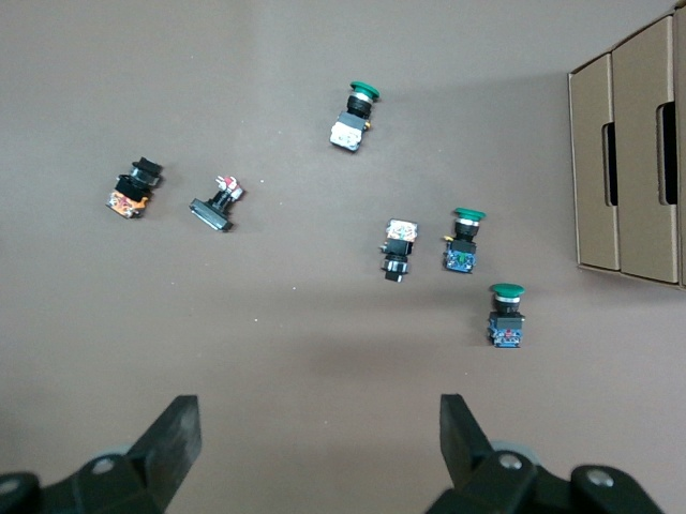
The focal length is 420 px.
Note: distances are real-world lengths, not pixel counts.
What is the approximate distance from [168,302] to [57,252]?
16.4cm

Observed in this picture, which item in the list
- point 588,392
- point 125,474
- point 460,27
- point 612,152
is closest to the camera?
point 125,474

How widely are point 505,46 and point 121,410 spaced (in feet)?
2.30

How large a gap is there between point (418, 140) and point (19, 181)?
0.53 meters

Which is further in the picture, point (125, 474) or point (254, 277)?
point (254, 277)

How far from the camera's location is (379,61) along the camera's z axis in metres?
0.52

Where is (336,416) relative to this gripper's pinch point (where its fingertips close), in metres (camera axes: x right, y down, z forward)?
(-0.003, 0.155, 0.402)

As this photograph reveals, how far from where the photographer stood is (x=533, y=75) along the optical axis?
511 millimetres

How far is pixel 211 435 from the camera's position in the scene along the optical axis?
574 mm

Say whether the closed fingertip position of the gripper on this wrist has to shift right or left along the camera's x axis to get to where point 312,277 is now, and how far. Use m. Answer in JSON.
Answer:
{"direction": "left", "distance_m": 0.033}

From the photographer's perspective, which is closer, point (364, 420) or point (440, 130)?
point (440, 130)

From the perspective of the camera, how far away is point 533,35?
19.92 inches

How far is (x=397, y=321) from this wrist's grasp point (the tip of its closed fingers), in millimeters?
394

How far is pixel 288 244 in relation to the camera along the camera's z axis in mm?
542

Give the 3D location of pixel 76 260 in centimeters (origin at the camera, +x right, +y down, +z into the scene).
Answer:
(-36.1, 0.3, 55.2)

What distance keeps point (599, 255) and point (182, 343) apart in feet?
1.77

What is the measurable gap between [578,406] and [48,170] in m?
0.77

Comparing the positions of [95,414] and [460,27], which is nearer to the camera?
[460,27]

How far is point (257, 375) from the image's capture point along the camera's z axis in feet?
1.84

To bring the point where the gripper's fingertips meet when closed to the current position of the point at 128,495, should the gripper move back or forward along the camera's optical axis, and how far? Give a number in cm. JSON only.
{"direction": "back", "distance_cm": 7.1}

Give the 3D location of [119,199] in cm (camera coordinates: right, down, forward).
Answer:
(-28.3, -7.4, 51.6)

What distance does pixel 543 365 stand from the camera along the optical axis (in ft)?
1.80

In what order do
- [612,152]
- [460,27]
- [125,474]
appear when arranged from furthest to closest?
[460,27], [612,152], [125,474]

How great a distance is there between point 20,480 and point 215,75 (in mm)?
517

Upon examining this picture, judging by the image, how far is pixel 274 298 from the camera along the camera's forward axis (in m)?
0.55

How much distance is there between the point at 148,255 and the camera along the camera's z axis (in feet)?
1.80

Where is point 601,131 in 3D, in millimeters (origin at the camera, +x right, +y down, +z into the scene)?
(284, -142, 455)
